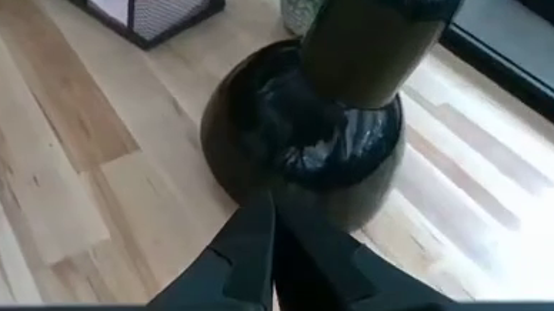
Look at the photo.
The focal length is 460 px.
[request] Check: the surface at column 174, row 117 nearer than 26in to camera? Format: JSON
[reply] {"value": true}
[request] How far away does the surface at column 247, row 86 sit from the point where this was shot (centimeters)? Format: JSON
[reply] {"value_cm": 25.4}
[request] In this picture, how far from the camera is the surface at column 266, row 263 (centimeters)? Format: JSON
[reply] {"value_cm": 7.1}
